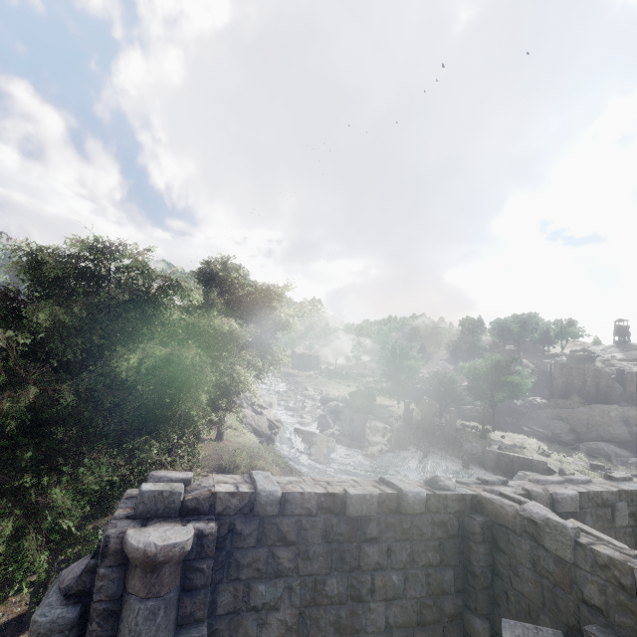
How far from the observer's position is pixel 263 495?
15.1 ft

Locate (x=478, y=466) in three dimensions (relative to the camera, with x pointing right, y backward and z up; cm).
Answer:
(1914, -3816, -1771)

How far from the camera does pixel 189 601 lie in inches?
156

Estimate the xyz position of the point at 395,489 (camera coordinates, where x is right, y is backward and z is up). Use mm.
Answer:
(1329, -5488, -2941)

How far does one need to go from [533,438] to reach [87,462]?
207ft

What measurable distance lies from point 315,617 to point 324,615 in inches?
6.1

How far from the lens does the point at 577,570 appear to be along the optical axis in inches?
169

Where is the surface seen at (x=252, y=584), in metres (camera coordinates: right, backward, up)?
(-0.93, -4.47, -3.74)

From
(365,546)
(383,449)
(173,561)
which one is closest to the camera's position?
(173,561)

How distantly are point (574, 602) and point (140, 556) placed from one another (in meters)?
5.60

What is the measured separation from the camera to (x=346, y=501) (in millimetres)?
5016

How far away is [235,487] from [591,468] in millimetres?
47055

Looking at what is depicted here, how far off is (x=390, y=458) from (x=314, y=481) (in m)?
41.4

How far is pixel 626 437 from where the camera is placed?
48.6 metres

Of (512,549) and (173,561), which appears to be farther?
(512,549)

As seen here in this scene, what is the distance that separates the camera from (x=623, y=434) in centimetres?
4891

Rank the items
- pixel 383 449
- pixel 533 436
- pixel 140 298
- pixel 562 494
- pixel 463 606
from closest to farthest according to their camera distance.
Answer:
pixel 463 606 → pixel 562 494 → pixel 140 298 → pixel 383 449 → pixel 533 436

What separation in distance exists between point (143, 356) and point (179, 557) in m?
4.13

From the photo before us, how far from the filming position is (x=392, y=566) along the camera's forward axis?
517 centimetres

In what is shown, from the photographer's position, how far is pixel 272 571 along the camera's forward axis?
458 cm

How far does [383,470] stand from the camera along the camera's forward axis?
38938mm

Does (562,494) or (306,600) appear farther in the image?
(562,494)

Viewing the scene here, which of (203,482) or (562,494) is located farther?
(562,494)
